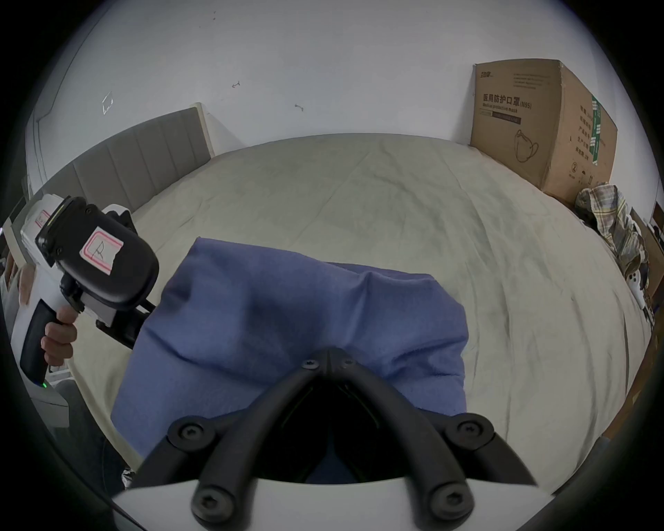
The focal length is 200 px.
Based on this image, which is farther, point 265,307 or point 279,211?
point 279,211

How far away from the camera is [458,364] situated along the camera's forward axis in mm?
97

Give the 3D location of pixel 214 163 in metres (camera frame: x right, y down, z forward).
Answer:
(-0.563, -0.491, 0.747)

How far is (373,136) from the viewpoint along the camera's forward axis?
29.07 inches

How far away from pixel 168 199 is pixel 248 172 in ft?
0.934

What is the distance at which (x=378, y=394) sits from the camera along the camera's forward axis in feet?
0.201

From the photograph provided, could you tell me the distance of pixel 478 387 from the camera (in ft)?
0.308

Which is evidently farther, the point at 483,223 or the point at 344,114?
the point at 344,114

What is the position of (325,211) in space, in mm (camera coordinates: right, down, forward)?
(-9, -74, 259)

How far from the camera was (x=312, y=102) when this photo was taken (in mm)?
761

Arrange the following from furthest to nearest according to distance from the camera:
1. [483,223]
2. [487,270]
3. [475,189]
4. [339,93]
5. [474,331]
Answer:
1. [339,93]
2. [475,189]
3. [483,223]
4. [487,270]
5. [474,331]

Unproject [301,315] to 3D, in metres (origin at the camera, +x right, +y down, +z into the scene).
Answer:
(-0.020, 0.032, 0.123)

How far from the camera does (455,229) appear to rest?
8.26 inches

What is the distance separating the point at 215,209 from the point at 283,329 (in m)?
0.301

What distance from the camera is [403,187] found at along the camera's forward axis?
29.8 cm

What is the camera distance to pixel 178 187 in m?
0.529

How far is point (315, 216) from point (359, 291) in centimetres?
15.3

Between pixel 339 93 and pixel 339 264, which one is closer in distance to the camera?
pixel 339 264

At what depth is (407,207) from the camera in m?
0.251

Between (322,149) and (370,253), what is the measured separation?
523 mm

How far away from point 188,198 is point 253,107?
0.778 metres

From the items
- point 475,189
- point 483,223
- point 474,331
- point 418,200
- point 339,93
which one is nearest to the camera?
point 474,331

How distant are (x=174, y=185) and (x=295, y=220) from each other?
2.436ft
